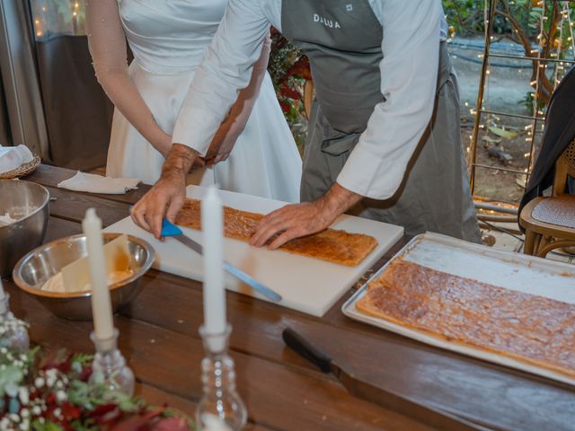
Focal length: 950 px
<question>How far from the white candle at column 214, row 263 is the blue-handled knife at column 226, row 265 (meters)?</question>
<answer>0.60</answer>
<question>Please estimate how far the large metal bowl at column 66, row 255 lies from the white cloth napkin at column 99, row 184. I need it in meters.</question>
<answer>0.60</answer>
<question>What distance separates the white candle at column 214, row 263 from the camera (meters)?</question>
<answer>1.35</answer>
